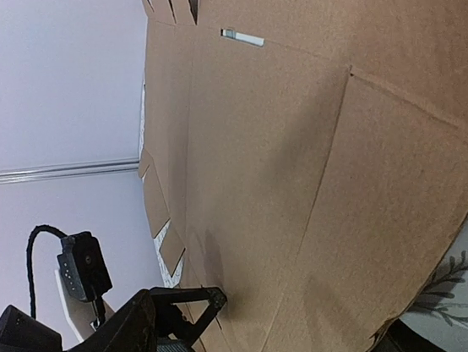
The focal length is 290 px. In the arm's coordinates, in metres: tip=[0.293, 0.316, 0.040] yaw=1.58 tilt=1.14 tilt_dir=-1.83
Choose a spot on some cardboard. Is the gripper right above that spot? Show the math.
Cardboard: at (321, 153)
Spot straight below the gripper: (320, 278)
Error right in the picture ≈ -0.007 m
Error up in the picture ≈ 0.050 m
Picture right, in the arm's axes = (cos(yaw), sin(yaw)) = (cos(1.58), sin(1.58)) = (-0.009, 1.000)
Picture up, in the arm's axes = (-sin(yaw), cos(yaw)) = (-1.000, -0.009)
Move = error right · picture right + error up · picture up = -0.007 · (-0.009, 1.000) + 0.050 · (-1.000, -0.009) = (-0.050, -0.007) m
Target = tip + move = (0.293, 0.316) + (-0.050, -0.007) = (0.243, 0.309) m
Distance to move = √((-0.050)² + (-0.007)²) = 0.050 m
Lined up (within 0.02 m)? 0.050 ≥ 0.02, so no
